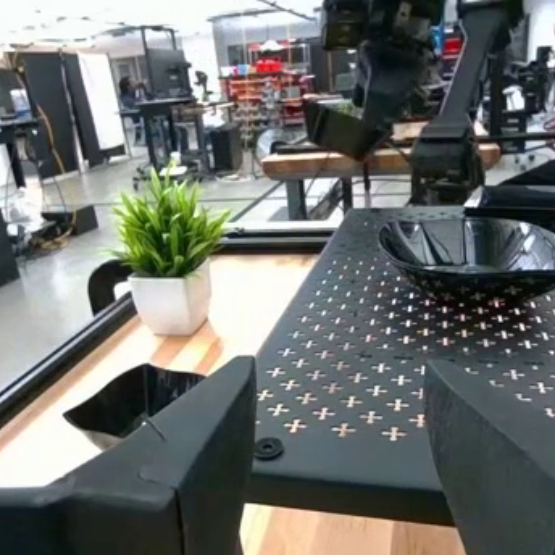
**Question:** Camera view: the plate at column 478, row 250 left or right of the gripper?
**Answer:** The plate at column 478, row 250? right.

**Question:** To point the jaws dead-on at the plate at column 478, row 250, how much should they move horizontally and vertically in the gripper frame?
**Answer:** It's 10.0 cm to the right and 3.1 cm down.

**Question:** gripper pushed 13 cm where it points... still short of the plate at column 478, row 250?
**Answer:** Yes

